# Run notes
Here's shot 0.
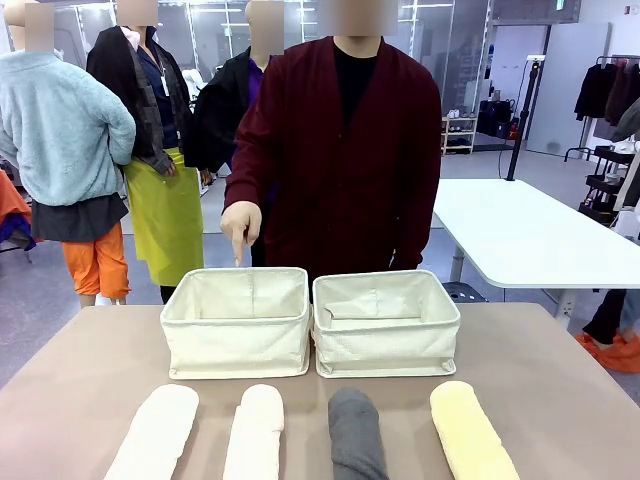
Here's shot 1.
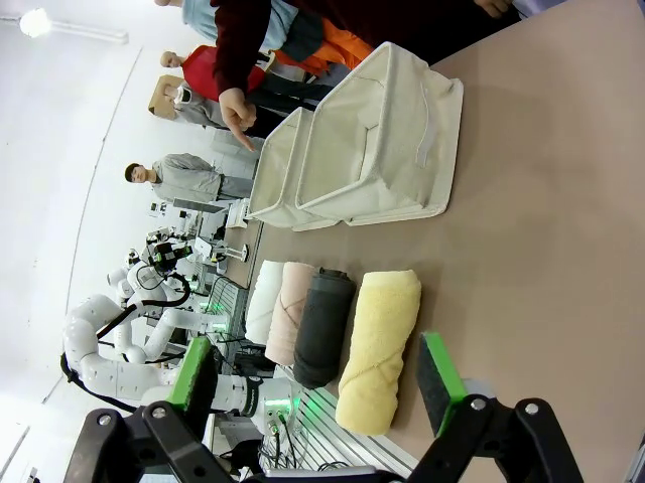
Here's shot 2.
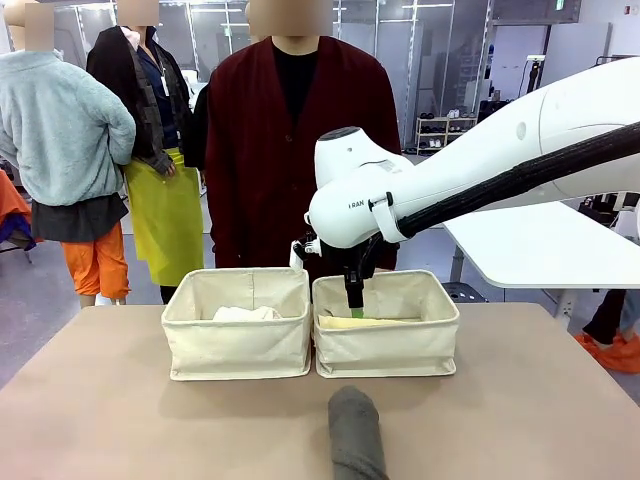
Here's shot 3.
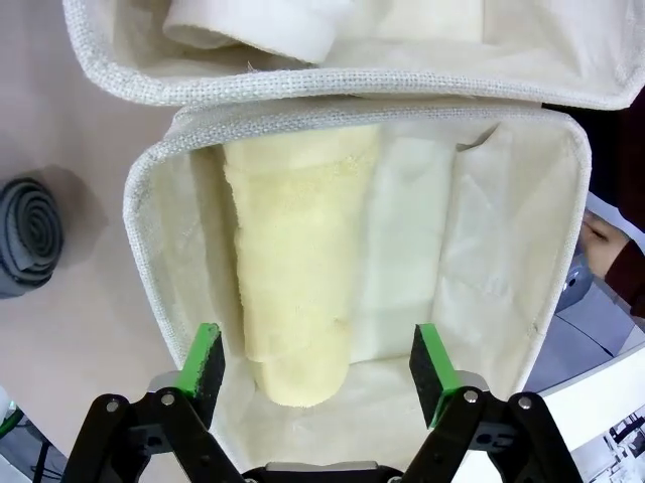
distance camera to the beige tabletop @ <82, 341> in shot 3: 0.28 metres
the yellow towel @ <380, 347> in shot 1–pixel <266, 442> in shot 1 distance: 0.89 metres
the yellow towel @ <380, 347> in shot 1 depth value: 0.44 metres
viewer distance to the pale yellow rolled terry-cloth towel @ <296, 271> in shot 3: 0.19 metres
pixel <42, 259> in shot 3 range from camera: 0.18 metres
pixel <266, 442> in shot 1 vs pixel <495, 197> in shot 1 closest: pixel <495, 197> in shot 1
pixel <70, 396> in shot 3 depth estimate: 0.32 metres
